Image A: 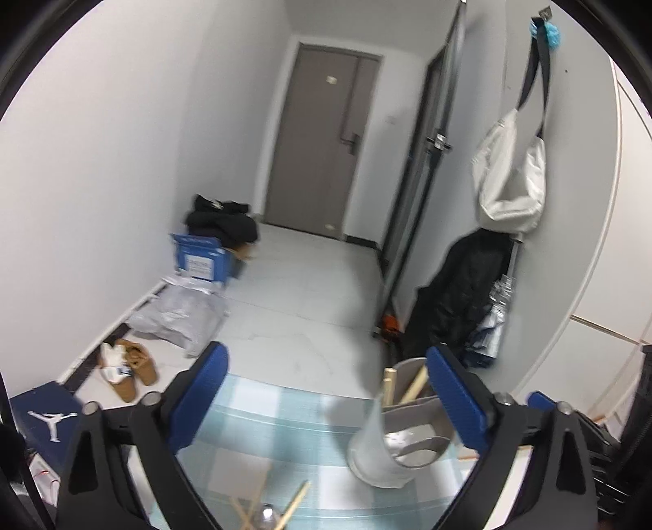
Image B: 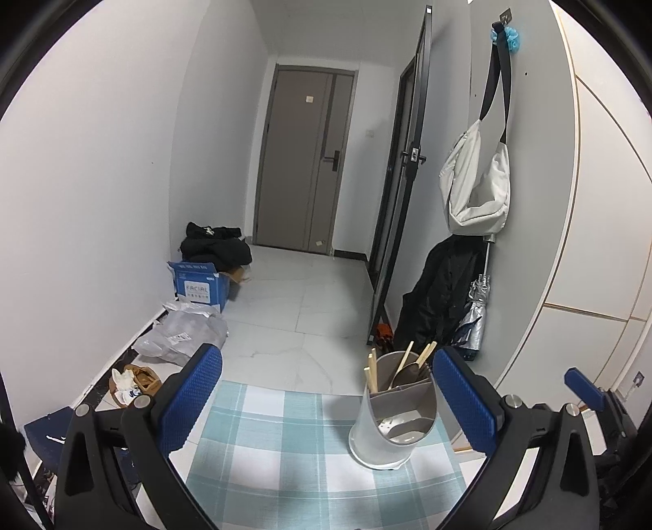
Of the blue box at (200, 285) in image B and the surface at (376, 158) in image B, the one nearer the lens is the blue box at (200, 285) in image B.
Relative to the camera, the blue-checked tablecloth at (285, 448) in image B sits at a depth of 0.332 m.
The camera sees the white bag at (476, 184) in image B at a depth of 0.530 m.
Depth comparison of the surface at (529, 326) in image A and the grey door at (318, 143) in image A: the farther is the grey door at (318, 143) in image A.
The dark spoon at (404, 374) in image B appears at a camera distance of 0.340 m.
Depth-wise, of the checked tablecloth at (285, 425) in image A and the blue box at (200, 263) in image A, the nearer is the checked tablecloth.
